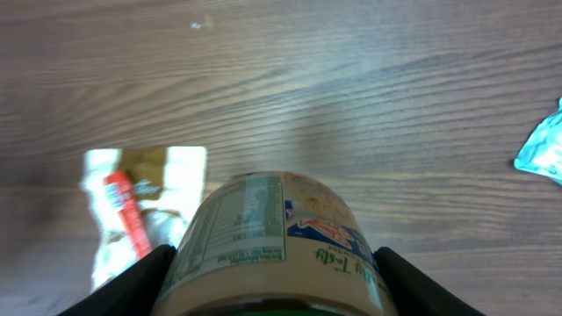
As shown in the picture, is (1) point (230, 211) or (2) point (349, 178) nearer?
(1) point (230, 211)

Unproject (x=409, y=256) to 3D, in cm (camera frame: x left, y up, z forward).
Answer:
(-14.4, -11.0, 31.1)

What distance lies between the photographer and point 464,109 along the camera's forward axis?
283mm

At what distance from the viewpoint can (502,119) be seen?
279mm

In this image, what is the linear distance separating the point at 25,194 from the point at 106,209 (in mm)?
128

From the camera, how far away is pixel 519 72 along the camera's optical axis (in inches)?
10.70

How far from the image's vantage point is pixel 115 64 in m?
0.339

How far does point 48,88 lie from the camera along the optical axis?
0.358m

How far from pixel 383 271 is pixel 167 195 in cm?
28.6

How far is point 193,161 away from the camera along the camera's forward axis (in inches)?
13.08

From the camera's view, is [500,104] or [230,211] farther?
[500,104]

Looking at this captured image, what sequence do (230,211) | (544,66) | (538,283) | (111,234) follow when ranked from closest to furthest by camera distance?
(230,211)
(544,66)
(538,283)
(111,234)

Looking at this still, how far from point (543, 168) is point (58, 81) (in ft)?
1.805

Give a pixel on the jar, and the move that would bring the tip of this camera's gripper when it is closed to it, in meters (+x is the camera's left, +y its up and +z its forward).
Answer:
(267, 230), offset (0.003, 0.016, -0.021)

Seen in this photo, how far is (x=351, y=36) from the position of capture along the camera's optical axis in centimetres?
29.2

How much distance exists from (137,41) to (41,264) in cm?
33.7

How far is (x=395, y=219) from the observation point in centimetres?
30.8

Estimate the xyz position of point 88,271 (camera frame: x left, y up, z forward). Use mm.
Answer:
(259, -156, 383)
